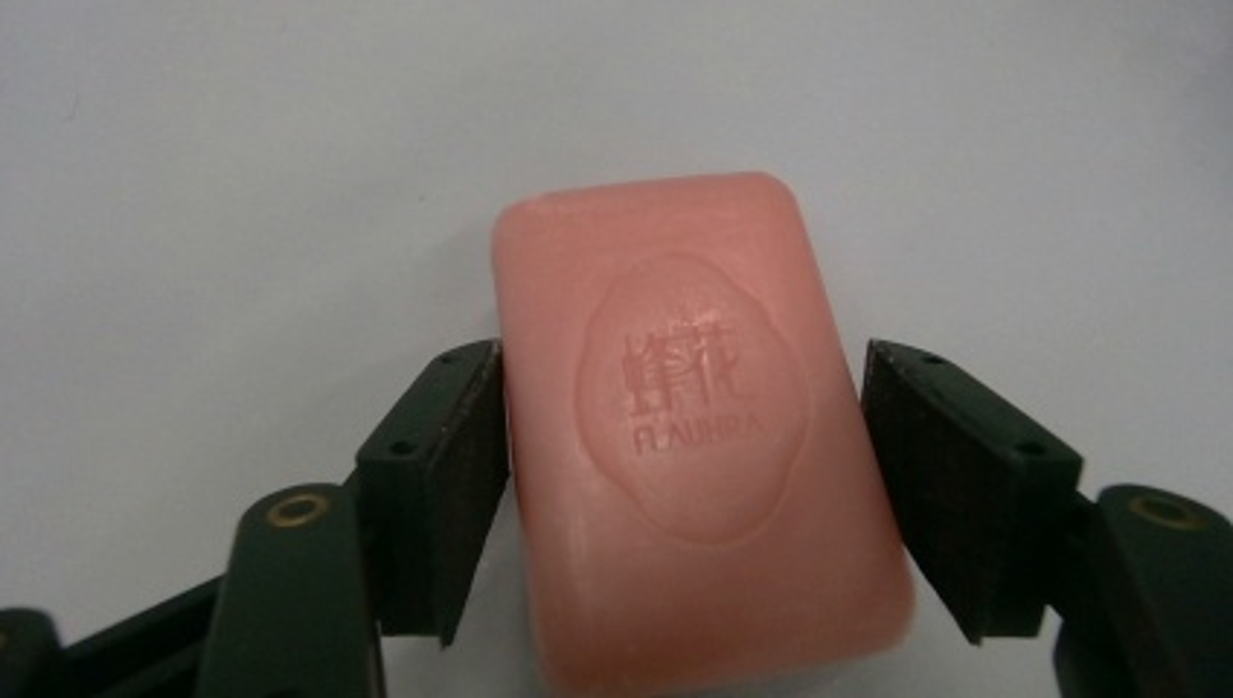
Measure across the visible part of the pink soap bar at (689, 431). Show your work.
Physical span ≈ 4.5 cm
Edge pixels: (516, 455), (859, 409)
Apparent span = √((859 − 516)² + (455 − 409)²) = 346 px
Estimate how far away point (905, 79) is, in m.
0.151
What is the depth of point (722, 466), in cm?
7.7
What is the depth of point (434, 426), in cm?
7.3
